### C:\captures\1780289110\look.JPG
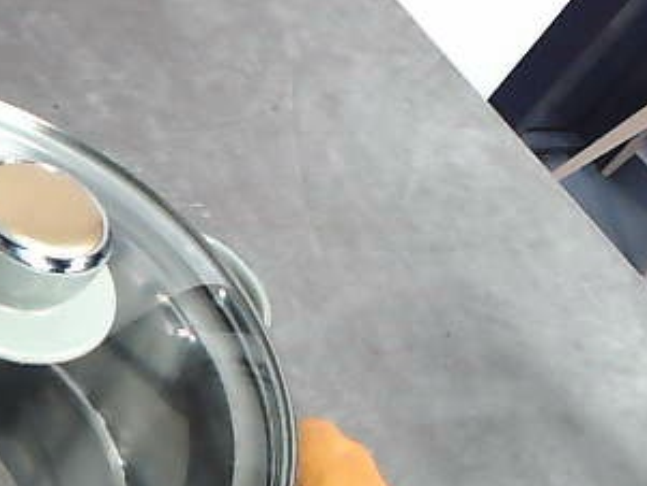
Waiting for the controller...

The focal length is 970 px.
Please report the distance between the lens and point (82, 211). Close to 29.0 centimeters.
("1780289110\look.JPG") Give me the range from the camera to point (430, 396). That's 67.9 centimeters.
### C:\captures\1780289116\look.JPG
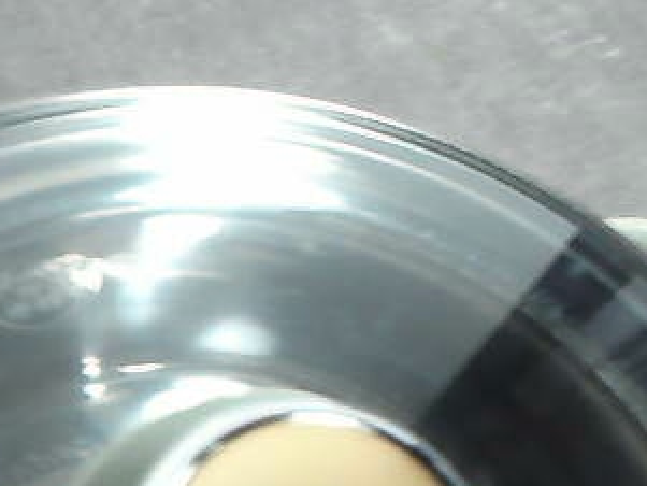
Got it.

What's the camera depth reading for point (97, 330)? About 21.4 centimeters.
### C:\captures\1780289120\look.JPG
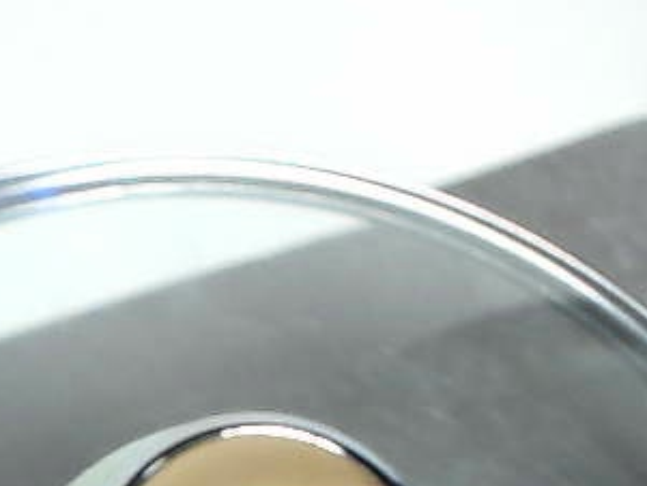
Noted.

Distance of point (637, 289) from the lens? 89.6 centimeters.
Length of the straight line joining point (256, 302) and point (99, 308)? My estimate is 14.0 centimeters.
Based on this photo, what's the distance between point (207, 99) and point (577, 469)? Estimated: 41.5 centimeters.
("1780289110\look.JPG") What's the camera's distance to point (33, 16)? I'd say 72.2 centimeters.
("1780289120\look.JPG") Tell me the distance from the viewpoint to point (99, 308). I'd estimate 85.5 centimeters.
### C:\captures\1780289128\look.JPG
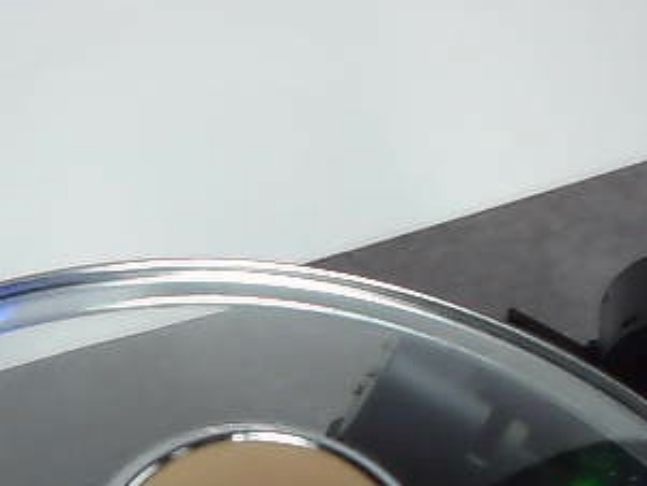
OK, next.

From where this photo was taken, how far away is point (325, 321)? The depth is 21.6 centimeters.
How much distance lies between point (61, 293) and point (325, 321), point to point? It comes to 5.8 centimeters.
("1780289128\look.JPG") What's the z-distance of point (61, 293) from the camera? Close to 20.8 centimeters.
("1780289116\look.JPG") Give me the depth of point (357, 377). About 22.4 centimeters from the camera.
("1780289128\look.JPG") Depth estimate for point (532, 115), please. Close to 109.7 centimeters.
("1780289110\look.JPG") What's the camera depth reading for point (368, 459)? It's about 52.4 centimeters away.
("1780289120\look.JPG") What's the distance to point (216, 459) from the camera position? Point (216, 459) sits about 10.8 centimeters away.
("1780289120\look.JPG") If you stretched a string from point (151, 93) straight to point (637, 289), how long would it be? Roughly 46.0 centimeters.
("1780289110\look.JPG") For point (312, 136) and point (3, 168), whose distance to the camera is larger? Probably point (312, 136).
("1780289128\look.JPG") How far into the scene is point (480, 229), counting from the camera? The camera is 108.8 centimeters from point (480, 229).
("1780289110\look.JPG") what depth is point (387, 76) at 103.1 centimeters.
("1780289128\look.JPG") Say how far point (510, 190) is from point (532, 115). approx 8.8 centimeters
